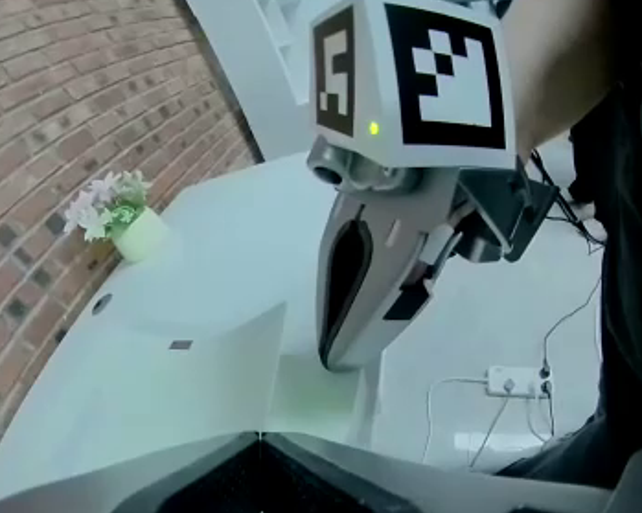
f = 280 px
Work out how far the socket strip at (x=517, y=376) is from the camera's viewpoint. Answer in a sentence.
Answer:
Measured from the camera, the socket strip at (x=517, y=376) is 823 mm away.
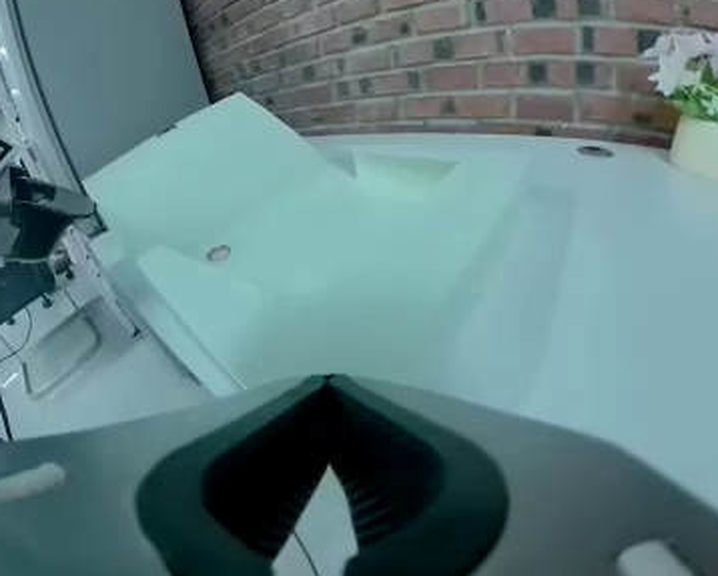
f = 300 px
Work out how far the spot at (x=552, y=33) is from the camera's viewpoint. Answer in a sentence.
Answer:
Measured from the camera, the spot at (x=552, y=33) is 359 mm away.
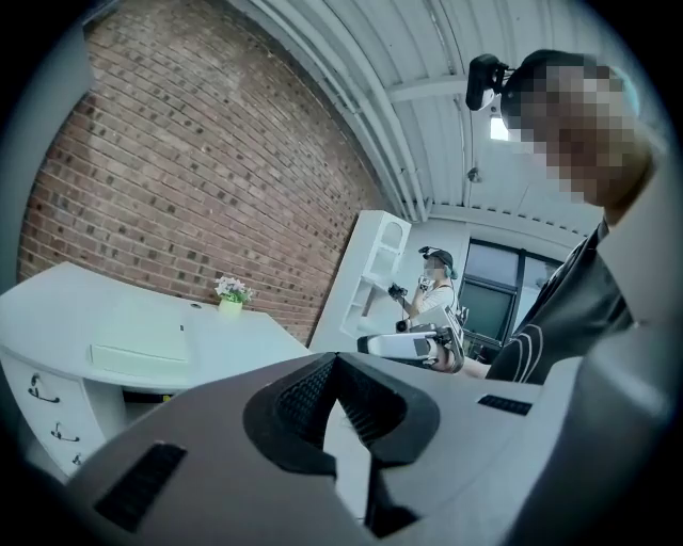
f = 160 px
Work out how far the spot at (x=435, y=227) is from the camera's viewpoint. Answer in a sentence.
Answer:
Measured from the camera, the spot at (x=435, y=227) is 2317 mm away.
